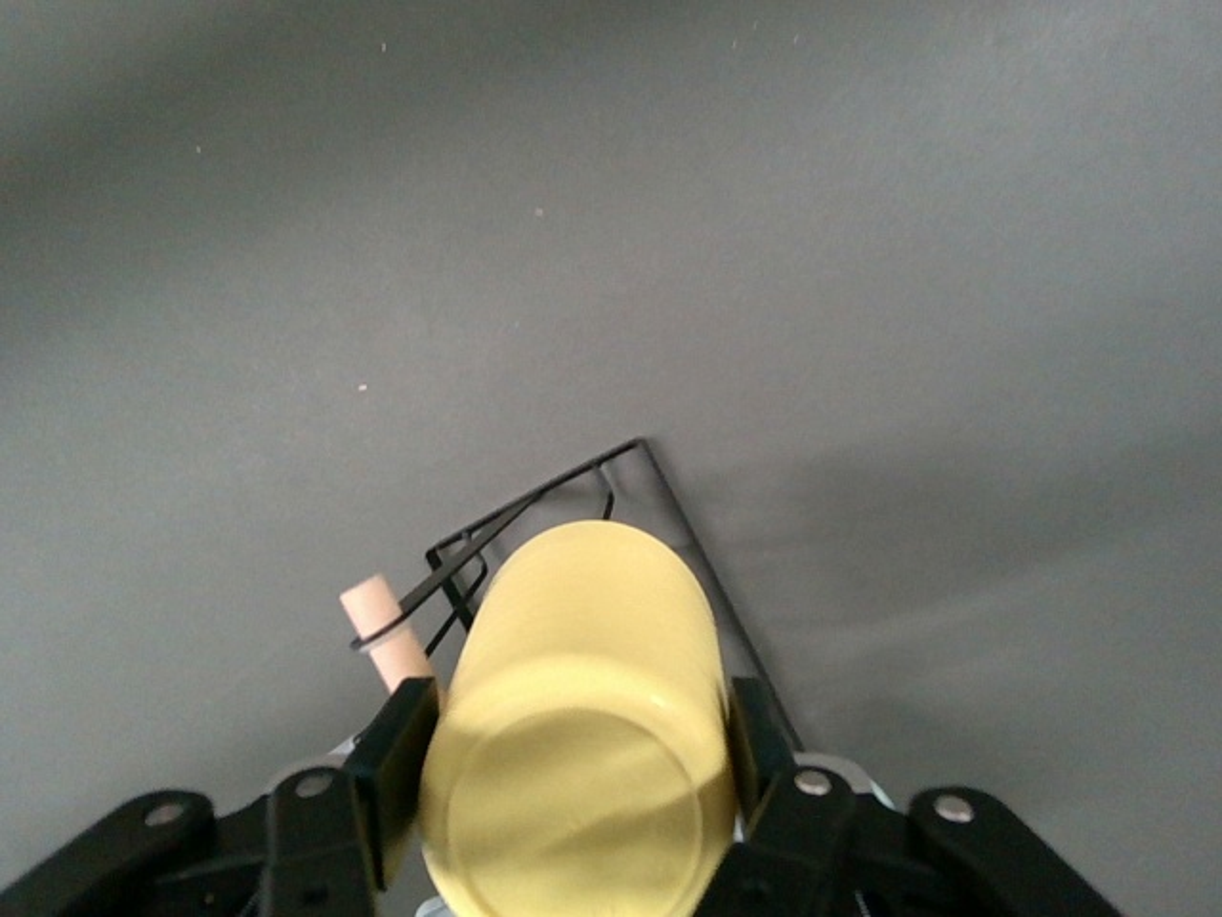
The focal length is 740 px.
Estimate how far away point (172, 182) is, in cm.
38.5
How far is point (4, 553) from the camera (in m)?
0.439
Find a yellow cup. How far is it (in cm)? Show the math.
Position in the image: (579, 784)
Edges: (442, 719), (724, 719)
Size in the image = 724 - 442 = 282 px
True size ~ 5.1 cm
Distance from the camera = focal length * true size / size in the image = 740 * 5.1 / 282 = 13.4 cm
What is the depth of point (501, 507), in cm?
38.9
